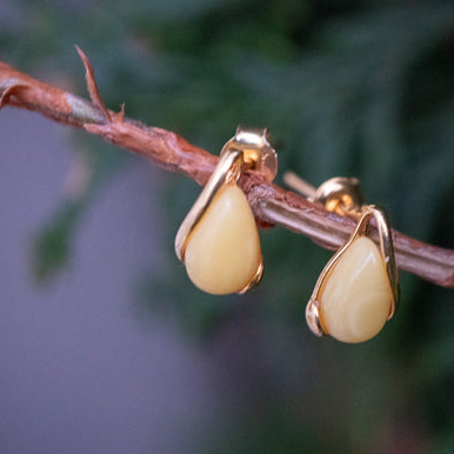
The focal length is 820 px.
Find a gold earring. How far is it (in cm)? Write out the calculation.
Pixel: (227, 220)
Endpoints: (209, 293), (248, 128)
Apparent size = √((248 - 209)² + (293 - 128)²) = 170 px
Real size ≈ 1.6 cm
Depth = focal length · real size / apparent size = 820 · 1.6 / 170 = 7.7 cm
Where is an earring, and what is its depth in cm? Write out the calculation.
Pixel: (352, 268)
Endpoints: (345, 178), (359, 341)
Apparent size = √((359 - 345)² + (341 - 178)²) = 164 px
Real size ≈ 1.5 cm
Depth = focal length · real size / apparent size = 820 · 1.5 / 164 = 7.5 cm
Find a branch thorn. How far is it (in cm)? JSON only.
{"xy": [93, 85], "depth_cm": 7.0}
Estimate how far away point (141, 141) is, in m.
0.072
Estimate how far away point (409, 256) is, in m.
0.077
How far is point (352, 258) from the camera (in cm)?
7.6
